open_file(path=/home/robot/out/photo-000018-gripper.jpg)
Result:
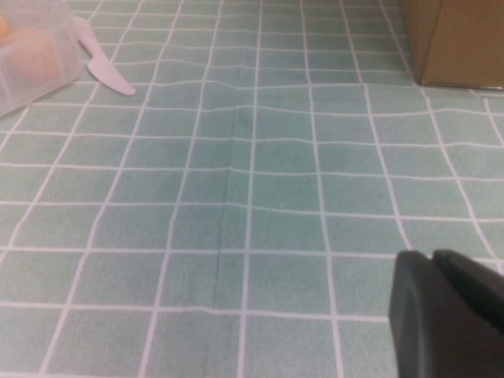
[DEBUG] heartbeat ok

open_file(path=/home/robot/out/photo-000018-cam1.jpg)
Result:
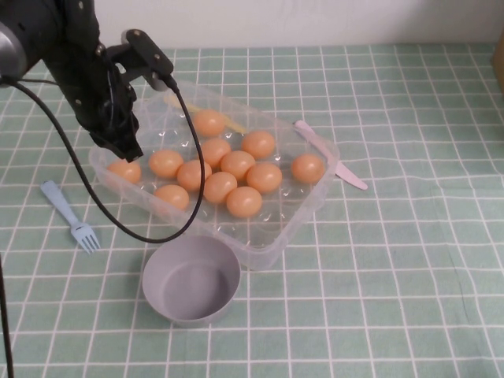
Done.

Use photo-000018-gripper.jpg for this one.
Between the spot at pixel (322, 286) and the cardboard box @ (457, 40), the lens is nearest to the spot at pixel (322, 286).
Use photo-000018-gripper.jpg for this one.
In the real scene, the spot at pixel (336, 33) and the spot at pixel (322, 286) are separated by 33.2 centimetres, point to point.
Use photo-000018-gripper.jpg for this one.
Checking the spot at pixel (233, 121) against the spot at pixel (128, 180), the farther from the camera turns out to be the spot at pixel (233, 121).
